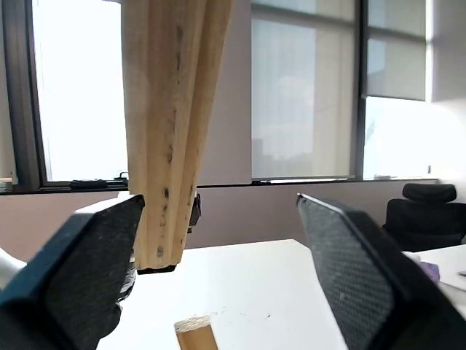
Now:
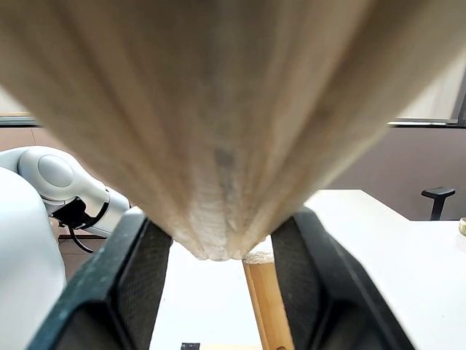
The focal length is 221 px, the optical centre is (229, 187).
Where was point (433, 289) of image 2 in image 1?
hidden
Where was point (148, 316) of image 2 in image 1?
on the gripper
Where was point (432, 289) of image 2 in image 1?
hidden
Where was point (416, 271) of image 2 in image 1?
hidden
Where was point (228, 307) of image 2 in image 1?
out of view
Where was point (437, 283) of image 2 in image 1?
hidden
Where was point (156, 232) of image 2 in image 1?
on the gripper
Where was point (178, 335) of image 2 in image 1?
out of view
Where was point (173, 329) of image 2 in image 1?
out of view
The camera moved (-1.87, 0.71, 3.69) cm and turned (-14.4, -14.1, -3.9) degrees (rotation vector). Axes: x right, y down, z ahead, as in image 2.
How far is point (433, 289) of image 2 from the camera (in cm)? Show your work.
Match in image 1: hidden, so can't triangulate
Depth by eye ≈ 44.7 cm
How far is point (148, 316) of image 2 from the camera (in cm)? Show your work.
Match in image 1: it moves with the camera, so can't triangulate
Depth by eye ≈ 6.8 cm
